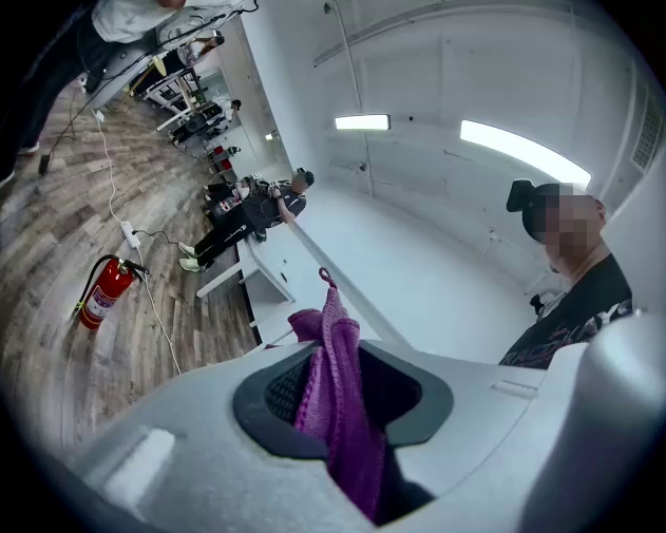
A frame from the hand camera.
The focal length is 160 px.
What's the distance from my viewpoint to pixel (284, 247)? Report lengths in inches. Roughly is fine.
114 in from the camera.
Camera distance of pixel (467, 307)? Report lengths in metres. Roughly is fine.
Close to 1.40 m.
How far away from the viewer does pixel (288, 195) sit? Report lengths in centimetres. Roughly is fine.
Approximately 157 cm.
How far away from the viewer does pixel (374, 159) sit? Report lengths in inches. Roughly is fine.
About 101 in from the camera.
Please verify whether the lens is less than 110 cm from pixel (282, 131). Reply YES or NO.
NO
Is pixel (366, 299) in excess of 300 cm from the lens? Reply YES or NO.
NO
